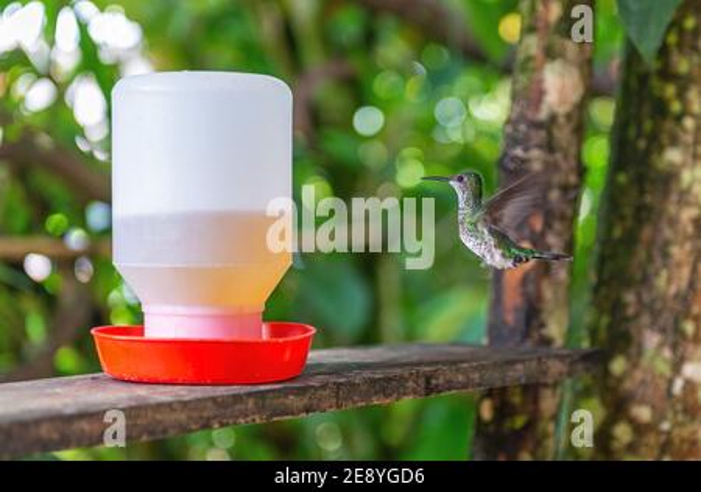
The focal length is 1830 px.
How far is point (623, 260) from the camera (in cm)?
147.1
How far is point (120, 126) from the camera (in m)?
1.216
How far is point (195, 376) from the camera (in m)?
1.137
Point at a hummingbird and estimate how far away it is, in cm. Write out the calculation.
Location: (496, 218)
Opposite edges: (455, 175), (547, 260)
Size in the image = sqrt((547 - 455)^2 + (260 - 175)^2) = 125 px
Physical size ≈ 8.4 cm
Depth = focal length * physical size / size in the image = 1830 * 8.4 / 125 = 123.0 cm
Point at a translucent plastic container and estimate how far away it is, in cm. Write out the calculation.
Location: (200, 196)
Opposite edges: (200, 72), (200, 337)
Size in the image = 337 - 72 = 265 px
Physical size ≈ 17.1 cm
Depth = focal length * physical size / size in the image = 1830 * 17.1 / 265 = 118.1 cm
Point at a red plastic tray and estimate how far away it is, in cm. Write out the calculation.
Location: (204, 355)
Opposite edges: (100, 357), (307, 354)
Size in the image = sqrt((307 - 100)^2 + (357 - 354)^2) = 207 px
Physical size ≈ 13.0 cm
Depth = focal length * physical size / size in the image = 1830 * 13.0 / 207 = 114.9 cm
